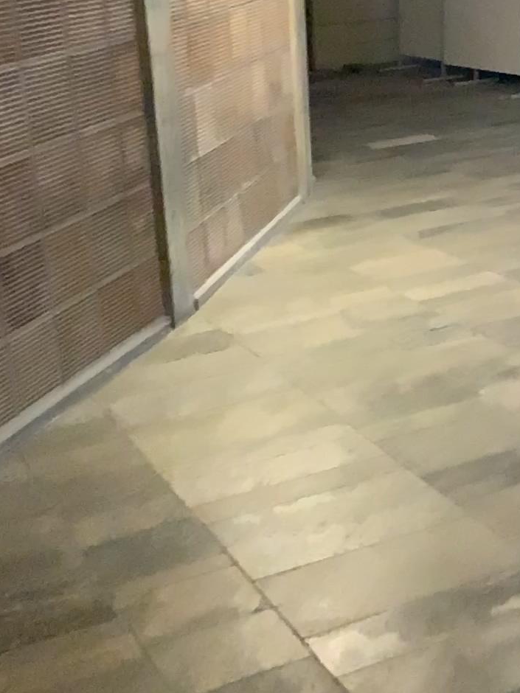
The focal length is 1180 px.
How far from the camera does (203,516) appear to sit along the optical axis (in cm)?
301

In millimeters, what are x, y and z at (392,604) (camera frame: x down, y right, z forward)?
(563, 288, 2577)

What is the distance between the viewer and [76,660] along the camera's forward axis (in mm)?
2454

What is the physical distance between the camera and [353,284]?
15.3 feet

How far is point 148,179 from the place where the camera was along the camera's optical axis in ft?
13.6

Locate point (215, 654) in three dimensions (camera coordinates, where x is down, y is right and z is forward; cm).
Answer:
(64, -9, 245)

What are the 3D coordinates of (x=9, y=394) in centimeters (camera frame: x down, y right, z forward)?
(14, -74, 350)

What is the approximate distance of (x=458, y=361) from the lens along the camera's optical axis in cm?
387

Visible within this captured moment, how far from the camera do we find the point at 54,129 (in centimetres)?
356

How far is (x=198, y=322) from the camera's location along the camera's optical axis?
4363 millimetres

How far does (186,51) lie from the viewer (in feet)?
14.6

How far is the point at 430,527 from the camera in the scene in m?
2.88
